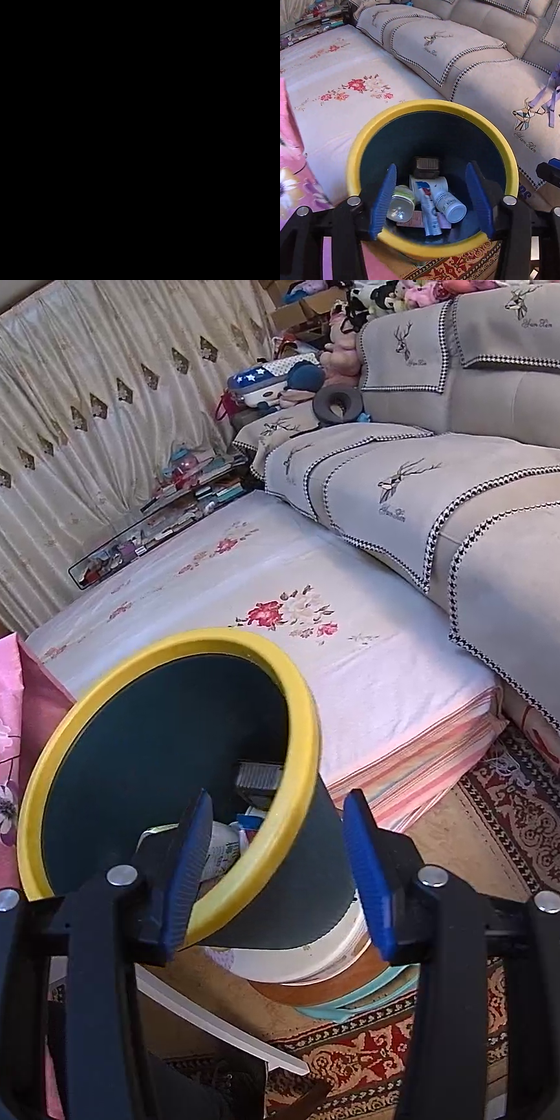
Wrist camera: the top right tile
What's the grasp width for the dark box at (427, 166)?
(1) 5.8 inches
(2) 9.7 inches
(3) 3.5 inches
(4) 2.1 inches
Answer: 4
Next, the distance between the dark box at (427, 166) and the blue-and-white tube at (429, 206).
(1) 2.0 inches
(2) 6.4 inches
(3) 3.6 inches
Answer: 3
